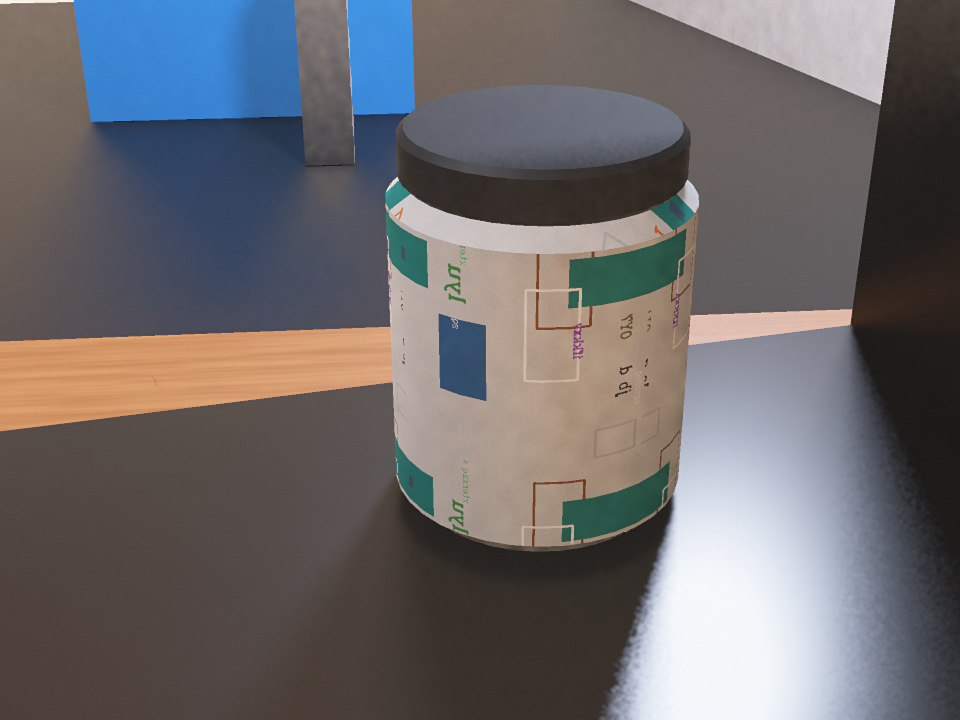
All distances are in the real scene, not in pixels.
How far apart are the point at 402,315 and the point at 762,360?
0.566ft

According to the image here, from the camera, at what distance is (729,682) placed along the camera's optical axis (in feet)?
1.06

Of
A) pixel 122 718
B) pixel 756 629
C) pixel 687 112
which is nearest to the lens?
pixel 122 718

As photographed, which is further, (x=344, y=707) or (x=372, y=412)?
(x=372, y=412)

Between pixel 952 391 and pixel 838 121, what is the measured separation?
3027 mm

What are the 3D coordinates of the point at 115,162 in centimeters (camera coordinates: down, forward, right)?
(-46.0, 305.8, -84.9)

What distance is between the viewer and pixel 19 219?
2736 millimetres

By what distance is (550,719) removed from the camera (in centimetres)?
31.3

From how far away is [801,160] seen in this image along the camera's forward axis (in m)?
3.04

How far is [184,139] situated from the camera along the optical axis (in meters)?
3.21

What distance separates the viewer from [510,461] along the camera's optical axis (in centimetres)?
35.4

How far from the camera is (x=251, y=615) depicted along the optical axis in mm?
349

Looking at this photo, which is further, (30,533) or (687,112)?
(687,112)

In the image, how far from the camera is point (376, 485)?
15.94 inches

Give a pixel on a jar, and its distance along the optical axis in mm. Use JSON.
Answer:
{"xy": [540, 311], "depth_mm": 332}

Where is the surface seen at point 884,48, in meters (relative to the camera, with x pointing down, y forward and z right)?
(-0.803, 3.385, 1.043)

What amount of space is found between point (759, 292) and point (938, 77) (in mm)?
1996

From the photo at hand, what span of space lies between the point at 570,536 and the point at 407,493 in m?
0.05
